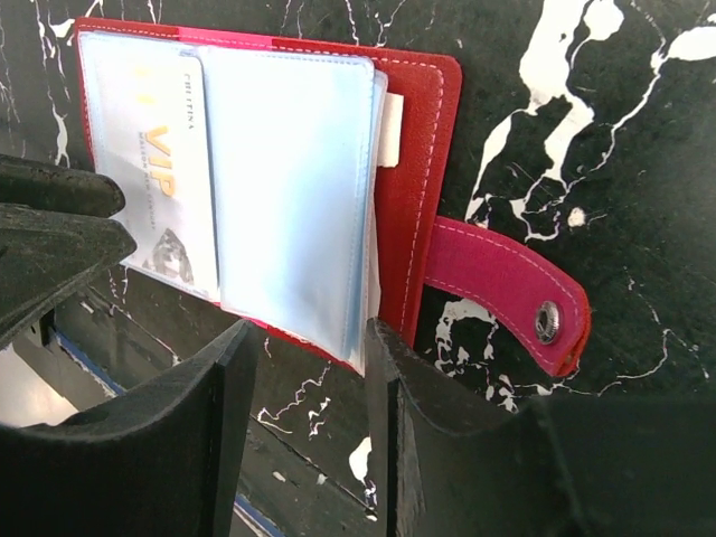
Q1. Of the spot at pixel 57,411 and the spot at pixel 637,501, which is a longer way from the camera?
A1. I'd go with the spot at pixel 57,411.

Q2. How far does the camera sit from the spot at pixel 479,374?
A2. Close to 14.9 centimetres.

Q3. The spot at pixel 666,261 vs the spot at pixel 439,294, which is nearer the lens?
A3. The closer one is the spot at pixel 666,261.

